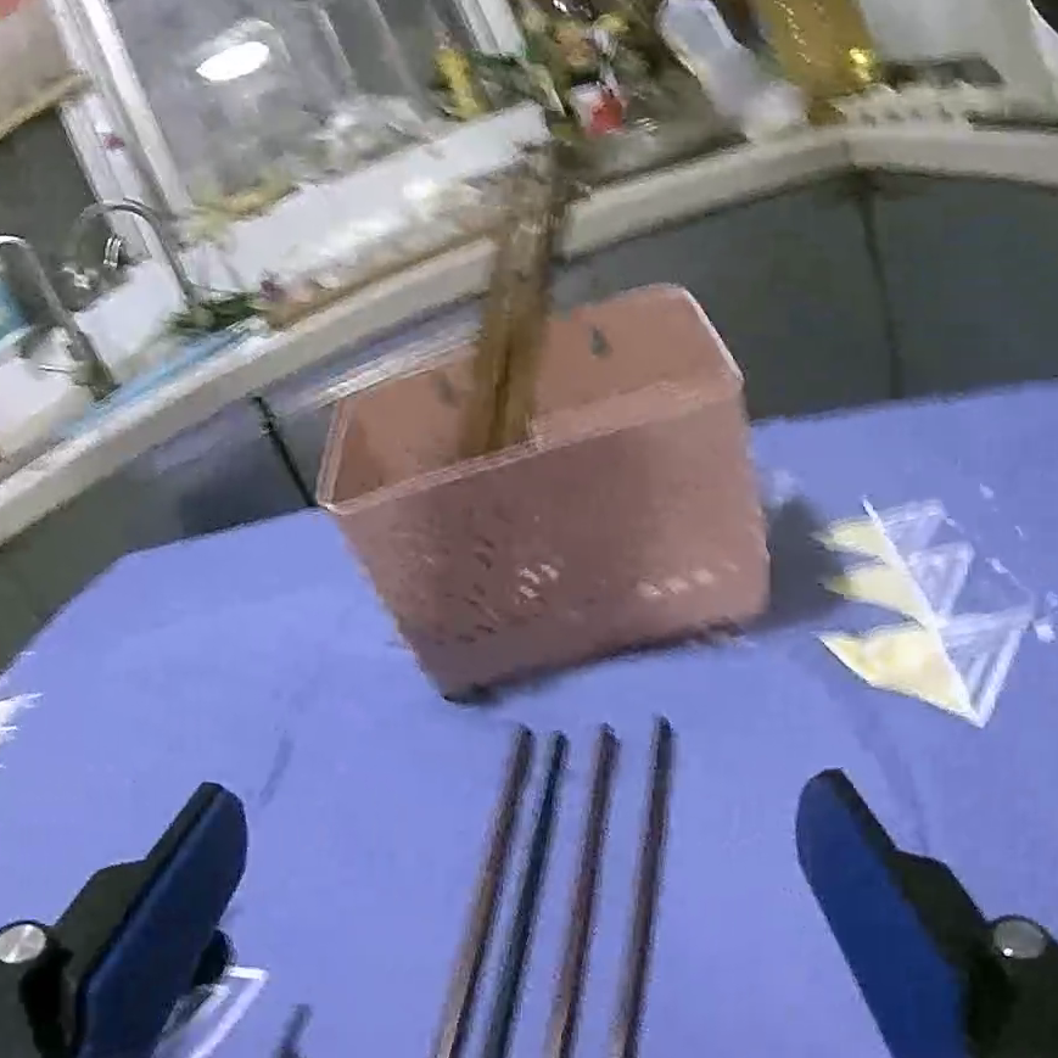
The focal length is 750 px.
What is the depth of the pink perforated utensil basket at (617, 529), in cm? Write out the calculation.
Physical size: about 15.4 cm
Edges: (363, 566), (748, 435)
Size in pixels = sqrt((748 - 363)^2 + (566 - 435)^2) = 407 px
Distance = focal length * physical size / size in pixels = 750 * 15.4 / 407 = 28.4 cm
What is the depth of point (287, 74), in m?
1.16
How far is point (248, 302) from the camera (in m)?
1.05
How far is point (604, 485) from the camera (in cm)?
26.8
